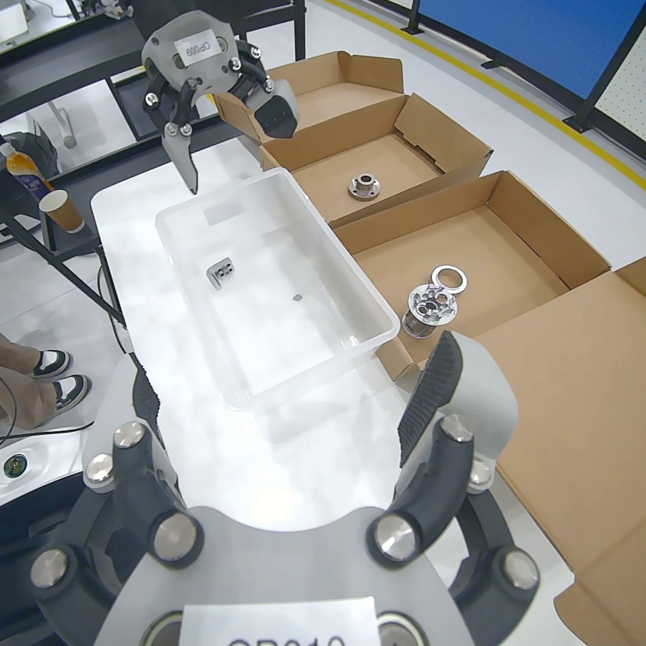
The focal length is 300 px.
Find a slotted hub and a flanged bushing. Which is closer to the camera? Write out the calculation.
Slotted hub: at (429, 308), depth ≈ 35.8 cm
Flanged bushing: at (364, 185), depth ≈ 50.9 cm
Compare the depths: 35.8 < 50.9
Answer: slotted hub
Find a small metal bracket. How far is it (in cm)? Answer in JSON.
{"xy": [222, 273], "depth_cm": 44.6}
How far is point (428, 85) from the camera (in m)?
1.82
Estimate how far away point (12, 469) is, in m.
0.55
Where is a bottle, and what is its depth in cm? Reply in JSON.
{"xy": [28, 172], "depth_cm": 84.4}
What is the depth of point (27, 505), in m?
0.56
